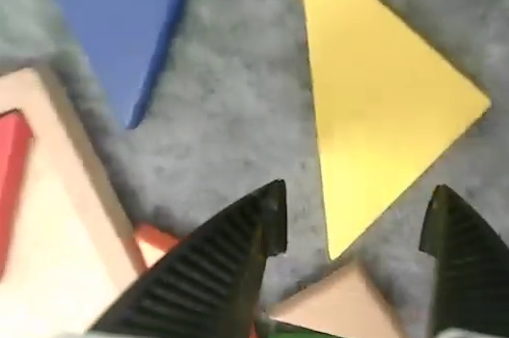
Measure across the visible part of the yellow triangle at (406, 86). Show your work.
Actual size ~ 4.4 cm
Edges: (313, 96), (471, 80)
Size in pixels = sqrt((471 - 313)**2 + (96 - 80)**2) = 159 px
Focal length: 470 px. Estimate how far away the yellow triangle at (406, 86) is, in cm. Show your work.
Distance = focal length * actual size / size in pixels = 470 * 4.4 / 159 = 13.0 cm
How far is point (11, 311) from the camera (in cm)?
17.2
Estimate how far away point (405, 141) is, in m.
0.136
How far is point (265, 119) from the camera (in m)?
0.143
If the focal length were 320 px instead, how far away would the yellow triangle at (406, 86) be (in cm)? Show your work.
Distance = focal length * actual size / size in pixels = 320 * 4.4 / 159 = 8.9 cm
